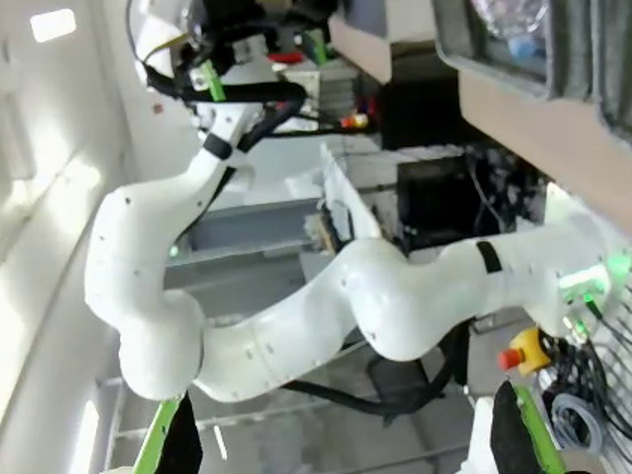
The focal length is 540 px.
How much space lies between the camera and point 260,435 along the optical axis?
3.38 m

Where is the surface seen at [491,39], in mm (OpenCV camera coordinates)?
(244, -275, 710)

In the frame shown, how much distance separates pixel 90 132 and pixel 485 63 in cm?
396.3

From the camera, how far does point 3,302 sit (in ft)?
7.86

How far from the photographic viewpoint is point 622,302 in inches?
27.86

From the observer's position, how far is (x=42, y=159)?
312.2cm

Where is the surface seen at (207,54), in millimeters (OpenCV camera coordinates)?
(-97, -167, 480)

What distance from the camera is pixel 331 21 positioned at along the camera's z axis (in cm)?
219.1

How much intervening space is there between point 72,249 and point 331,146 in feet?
6.19

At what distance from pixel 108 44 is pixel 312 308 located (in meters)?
4.81

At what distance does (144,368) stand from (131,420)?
10.705 ft

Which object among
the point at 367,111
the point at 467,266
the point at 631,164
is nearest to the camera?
the point at 631,164

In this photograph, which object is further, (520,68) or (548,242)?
(548,242)

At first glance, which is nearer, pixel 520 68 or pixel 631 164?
pixel 631 164

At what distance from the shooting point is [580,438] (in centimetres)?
81.6

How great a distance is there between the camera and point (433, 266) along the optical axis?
0.76 meters

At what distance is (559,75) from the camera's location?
0.50 m

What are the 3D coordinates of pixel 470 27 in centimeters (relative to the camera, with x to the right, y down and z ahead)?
(21.7, -29.3, 71.8)

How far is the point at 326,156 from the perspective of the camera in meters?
2.67

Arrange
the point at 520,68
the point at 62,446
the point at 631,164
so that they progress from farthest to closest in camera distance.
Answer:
the point at 62,446, the point at 520,68, the point at 631,164

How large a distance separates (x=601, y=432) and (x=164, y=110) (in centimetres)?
497.5

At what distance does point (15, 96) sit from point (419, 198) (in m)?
2.36

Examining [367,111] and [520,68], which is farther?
[367,111]
